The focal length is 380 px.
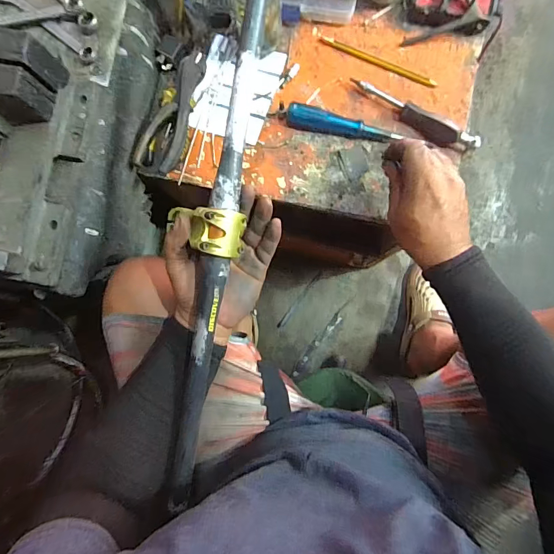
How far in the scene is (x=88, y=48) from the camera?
0.48 meters

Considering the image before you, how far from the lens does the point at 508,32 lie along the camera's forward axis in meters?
1.02

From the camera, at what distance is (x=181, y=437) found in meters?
0.41

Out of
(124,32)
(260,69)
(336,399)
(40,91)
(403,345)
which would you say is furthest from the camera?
(403,345)

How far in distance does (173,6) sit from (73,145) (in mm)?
230

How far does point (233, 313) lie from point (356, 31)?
1.433ft

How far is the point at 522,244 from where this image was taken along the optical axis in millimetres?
963

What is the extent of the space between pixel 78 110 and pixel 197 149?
0.503 feet

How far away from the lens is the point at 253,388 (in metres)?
0.51

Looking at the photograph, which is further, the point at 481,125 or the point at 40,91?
the point at 481,125

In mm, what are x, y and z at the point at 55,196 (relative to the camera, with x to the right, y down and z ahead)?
(-271, -98, 468)

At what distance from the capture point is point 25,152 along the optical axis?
44.1 centimetres

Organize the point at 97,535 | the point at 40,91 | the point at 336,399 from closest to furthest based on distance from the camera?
the point at 97,535
the point at 40,91
the point at 336,399

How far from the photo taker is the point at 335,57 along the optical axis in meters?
0.54

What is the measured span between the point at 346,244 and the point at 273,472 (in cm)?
53.6

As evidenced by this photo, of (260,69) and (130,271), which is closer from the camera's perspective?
(130,271)

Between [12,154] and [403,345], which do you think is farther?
[403,345]

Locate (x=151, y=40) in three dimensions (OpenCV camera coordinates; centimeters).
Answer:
(-17.2, -32.5, 52.5)

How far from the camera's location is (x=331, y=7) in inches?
20.96

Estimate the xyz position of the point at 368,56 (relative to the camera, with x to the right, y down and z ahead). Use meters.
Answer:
(0.129, -0.311, 0.540)

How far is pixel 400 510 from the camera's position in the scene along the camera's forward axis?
0.32m

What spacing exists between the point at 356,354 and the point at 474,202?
50.0cm

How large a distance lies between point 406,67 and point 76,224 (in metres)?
0.49
